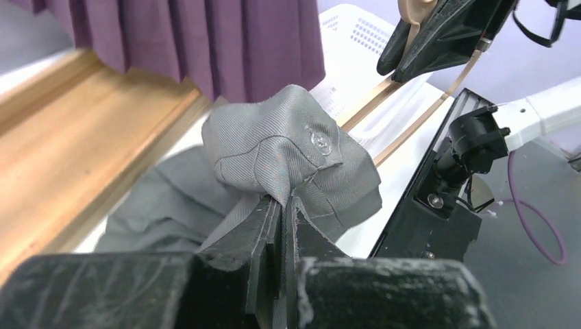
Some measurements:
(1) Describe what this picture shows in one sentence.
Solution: A black gripper holds a bunched grey garment near a wooden surface and purple fabric, while another robot arm with a black gripper is visible at the right.
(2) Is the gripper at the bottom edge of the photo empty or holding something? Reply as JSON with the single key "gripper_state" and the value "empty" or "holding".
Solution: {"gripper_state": "holding"}
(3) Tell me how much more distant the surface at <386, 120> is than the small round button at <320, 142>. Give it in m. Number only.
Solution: 0.447
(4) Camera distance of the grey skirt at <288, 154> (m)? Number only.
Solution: 0.143
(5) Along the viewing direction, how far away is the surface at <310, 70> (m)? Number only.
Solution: 0.455
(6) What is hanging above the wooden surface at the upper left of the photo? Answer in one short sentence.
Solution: A piece of purple fabric is hanging above the wooden surface.
